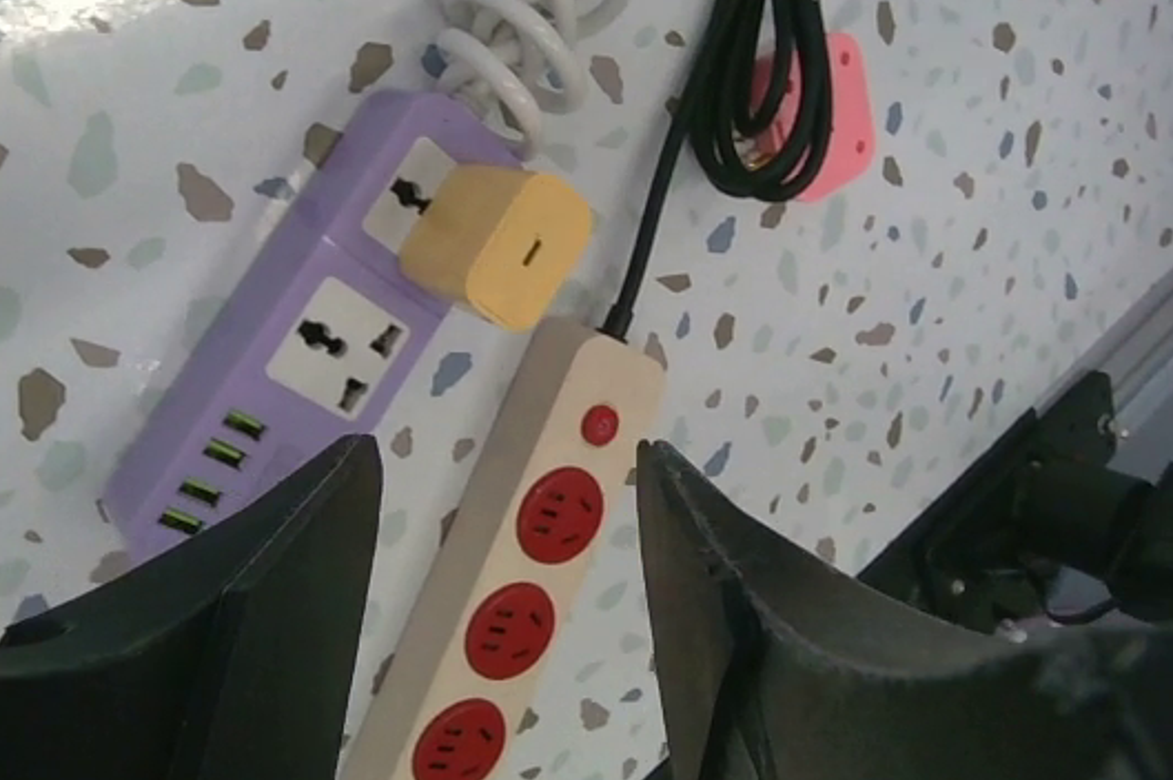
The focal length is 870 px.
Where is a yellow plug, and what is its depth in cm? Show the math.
Location: (497, 242)
Opposite edges: (461, 302), (538, 173)
Apparent size = sqrt((538 - 461)^2 + (302 - 173)^2) = 150 px
Actual size ≈ 4.0 cm
Distance from the camera = focal length * actual size / apparent size = 870 * 4.0 / 150 = 23.2 cm
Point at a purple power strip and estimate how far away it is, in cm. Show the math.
Location: (313, 344)
Opposite edges: (236, 291), (393, 395)
Apparent size = sqrt((393 - 236)^2 + (395 - 291)^2) = 188 px
Actual size ≈ 5.7 cm
Distance from the camera = focal length * actual size / apparent size = 870 * 5.7 / 188 = 26.4 cm
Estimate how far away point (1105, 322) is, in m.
0.573
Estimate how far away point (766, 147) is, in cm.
36.1
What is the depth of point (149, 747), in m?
0.060
